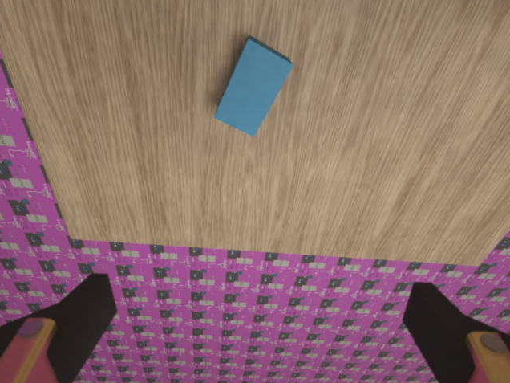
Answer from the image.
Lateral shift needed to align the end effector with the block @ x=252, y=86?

left 1.1 centimetres

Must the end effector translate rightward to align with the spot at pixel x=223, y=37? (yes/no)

no

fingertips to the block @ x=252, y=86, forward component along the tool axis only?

approx. 26.1 centimetres

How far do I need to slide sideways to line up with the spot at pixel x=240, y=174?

left 3.2 centimetres

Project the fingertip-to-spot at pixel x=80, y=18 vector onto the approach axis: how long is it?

approx. 28.8 centimetres

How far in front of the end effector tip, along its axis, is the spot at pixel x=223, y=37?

approx. 29.8 centimetres

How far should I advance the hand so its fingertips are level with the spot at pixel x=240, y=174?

approx. 33.4 centimetres

